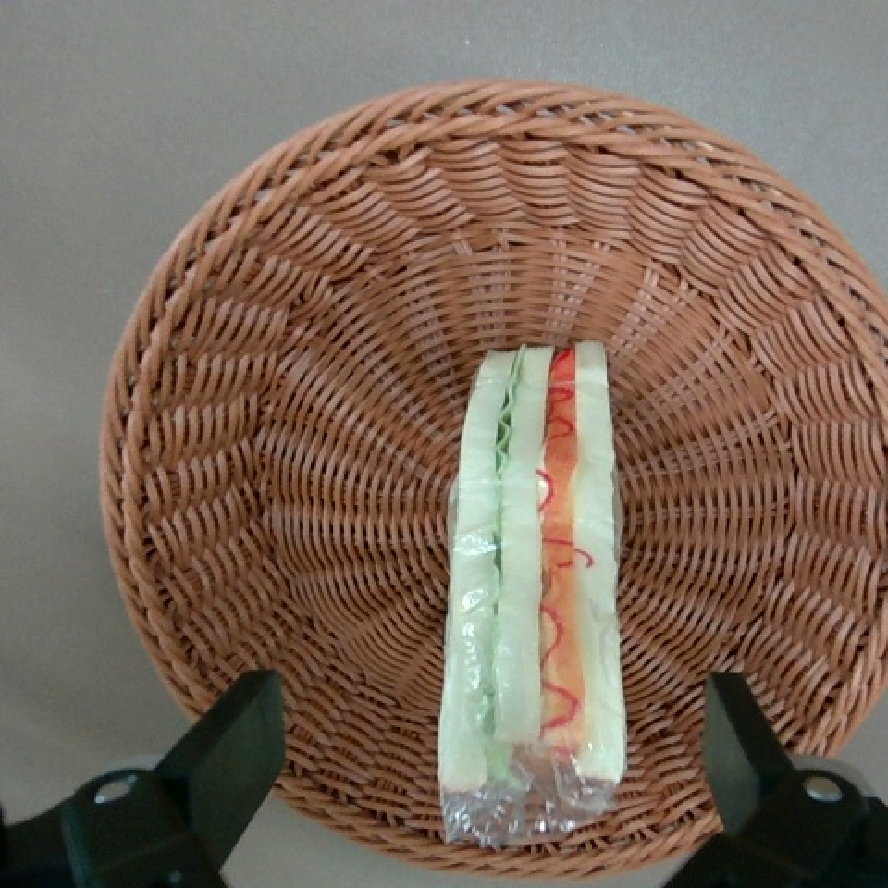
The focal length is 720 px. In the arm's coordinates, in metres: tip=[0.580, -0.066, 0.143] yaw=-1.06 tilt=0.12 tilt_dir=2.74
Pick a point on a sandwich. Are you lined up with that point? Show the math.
Sandwich: at (531, 591)
Going straight down, the gripper lands at: (518, 616)
Offset right in the picture ≈ 0.002 m
Offset up in the picture ≈ 0.004 m
Picture right, in the arm's axes = (cos(yaw), sin(yaw)) = (cos(-1.06), sin(-1.06)) = (0.489, -0.872)
Picture up, in the arm's axes = (-sin(yaw), cos(yaw)) = (0.872, 0.489)
Move = offset right · picture right + offset up · picture up = 0.002 · (0.489, -0.872) + 0.004 · (0.872, 0.489) = (0.004, 0.000) m
Target = tip + move = (0.580, -0.066) + (0.004, 0.000) = (0.584, -0.066) m
Distance to move = √(0.004² + 0.000²) = 0.004 m
Lined up (within 0.02 m)? 0.004 < 0.02, so yes
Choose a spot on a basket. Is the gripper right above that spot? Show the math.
Basket: at (252, 481)
Going straight down, the gripper lands at: (518, 616)
Offset right in the picture ≈ -0.125 m
Offset up in the picture ≈ 0.008 m
Picture right, in the arm's axes = (cos(yaw), sin(yaw)) = (cos(-1.06), sin(-1.06)) = (0.489, -0.872)
Picture up, in the arm's axes = (-sin(yaw), cos(yaw)) = (0.872, 0.489)
Move = offset right · picture right + offset up · picture up = -0.125 · (0.489, -0.872) + 0.008 · (0.872, 0.489) = (-0.054, 0.113) m
Target = tip + move = (0.580, -0.066) + (-0.054, 0.113) = (0.526, 0.047) m
Distance to move = √((-0.054)² + 0.113²) = 0.125 m
Lined up (within 0.02 m)? 0.125 ≥ 0.02, so no
